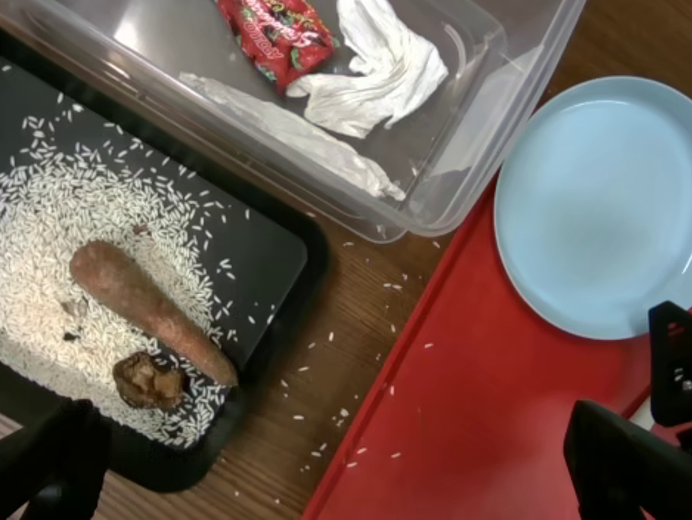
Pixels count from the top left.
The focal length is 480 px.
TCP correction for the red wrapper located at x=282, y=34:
4 centimetres left, then 6 centimetres up
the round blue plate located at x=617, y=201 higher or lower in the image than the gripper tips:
higher
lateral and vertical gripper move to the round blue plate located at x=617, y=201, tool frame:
21 centimetres right, then 5 centimetres down
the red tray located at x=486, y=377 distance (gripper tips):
28 centimetres
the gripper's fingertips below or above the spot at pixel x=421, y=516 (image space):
above
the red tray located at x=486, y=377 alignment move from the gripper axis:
11 centimetres right, then 16 centimetres down
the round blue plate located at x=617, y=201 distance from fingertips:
35 centimetres
